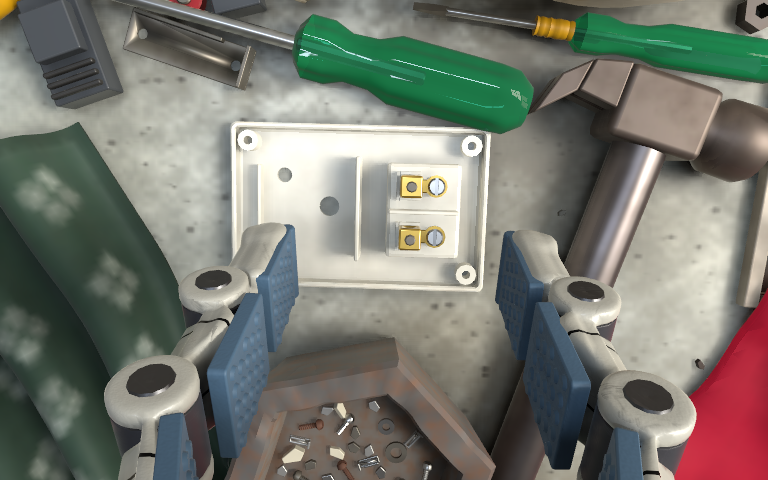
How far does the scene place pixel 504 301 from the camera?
0.484 feet

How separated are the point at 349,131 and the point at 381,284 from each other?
6.2 cm

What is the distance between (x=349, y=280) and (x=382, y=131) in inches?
2.40

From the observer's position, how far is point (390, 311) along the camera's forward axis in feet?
0.748

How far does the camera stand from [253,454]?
19.2cm

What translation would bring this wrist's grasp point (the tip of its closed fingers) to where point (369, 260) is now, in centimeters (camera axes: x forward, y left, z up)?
(8.4, 0.9, 0.5)

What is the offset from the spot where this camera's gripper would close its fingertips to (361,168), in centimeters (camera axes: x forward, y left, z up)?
(7.3, 1.2, 4.1)

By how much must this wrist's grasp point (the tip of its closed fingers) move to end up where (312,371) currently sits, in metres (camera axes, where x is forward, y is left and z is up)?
(0.056, 0.029, -0.033)

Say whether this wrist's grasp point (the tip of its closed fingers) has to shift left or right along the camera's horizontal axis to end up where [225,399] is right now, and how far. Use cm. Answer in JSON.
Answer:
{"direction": "left", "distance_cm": 3.2}

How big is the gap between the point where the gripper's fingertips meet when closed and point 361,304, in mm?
91

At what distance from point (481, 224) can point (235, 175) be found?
0.098 meters

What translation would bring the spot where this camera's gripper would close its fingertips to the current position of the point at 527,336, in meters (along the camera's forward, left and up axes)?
(-0.009, -0.031, -0.009)

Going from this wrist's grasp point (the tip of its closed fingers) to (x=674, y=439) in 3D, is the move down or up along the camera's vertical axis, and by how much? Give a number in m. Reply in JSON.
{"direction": "down", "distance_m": 0.017}

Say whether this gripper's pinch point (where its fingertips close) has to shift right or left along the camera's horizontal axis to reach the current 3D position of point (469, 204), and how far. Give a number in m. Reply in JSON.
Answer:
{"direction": "right", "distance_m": 0.031}

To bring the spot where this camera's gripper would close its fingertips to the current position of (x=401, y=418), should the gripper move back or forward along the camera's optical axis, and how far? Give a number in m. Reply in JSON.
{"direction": "forward", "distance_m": 0.064}

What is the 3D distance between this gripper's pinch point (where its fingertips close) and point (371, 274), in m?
0.085

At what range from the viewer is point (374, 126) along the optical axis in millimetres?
210

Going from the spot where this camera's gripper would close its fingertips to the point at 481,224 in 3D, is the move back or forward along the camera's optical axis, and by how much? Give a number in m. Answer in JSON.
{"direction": "forward", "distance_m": 0.076}

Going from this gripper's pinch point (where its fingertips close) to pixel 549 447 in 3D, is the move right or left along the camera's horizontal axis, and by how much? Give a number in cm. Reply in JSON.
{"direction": "right", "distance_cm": 2.8}

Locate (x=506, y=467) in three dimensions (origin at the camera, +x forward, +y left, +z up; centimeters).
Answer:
(21.6, -4.8, -8.9)
